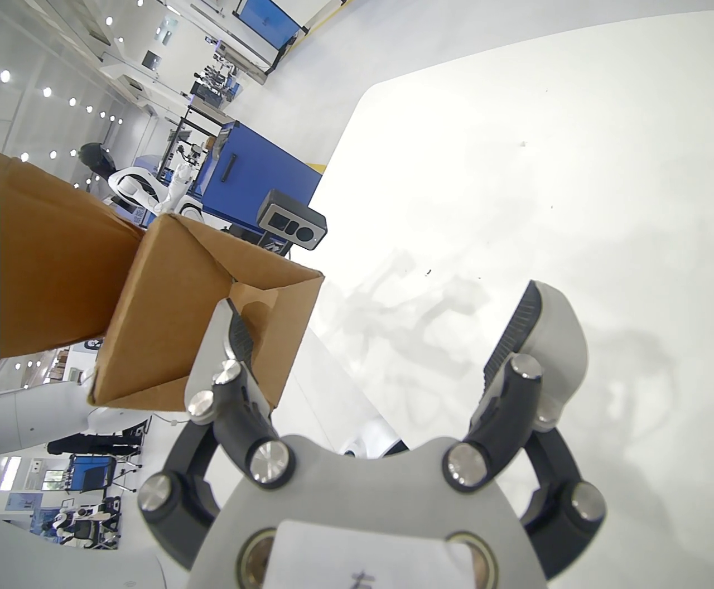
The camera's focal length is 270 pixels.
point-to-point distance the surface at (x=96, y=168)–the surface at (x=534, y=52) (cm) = 276
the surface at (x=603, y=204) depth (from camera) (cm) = 26
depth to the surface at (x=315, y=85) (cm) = 305
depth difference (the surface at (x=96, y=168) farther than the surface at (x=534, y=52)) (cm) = 148
